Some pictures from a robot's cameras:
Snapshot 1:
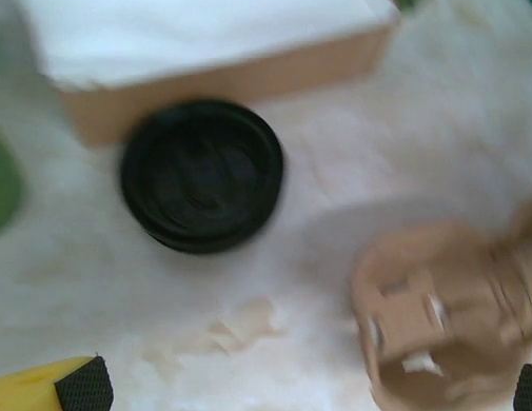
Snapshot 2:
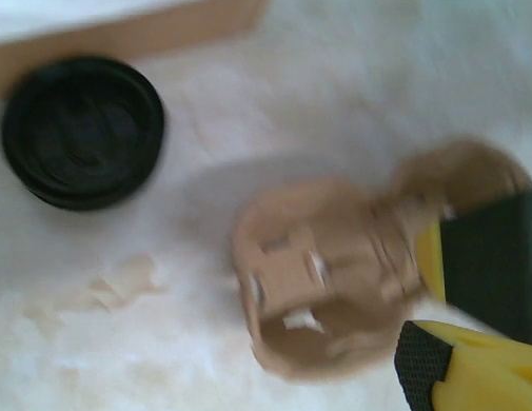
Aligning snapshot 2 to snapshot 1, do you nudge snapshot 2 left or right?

right

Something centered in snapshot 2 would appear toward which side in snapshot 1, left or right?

right

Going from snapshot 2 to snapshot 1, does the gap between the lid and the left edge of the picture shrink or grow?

grow

